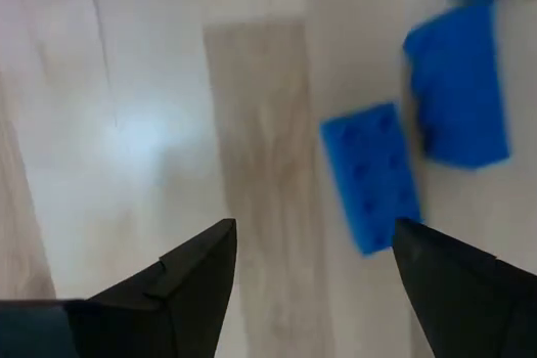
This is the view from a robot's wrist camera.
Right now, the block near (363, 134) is 0.05 m from the gripper tips.
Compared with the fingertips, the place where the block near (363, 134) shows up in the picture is higher.
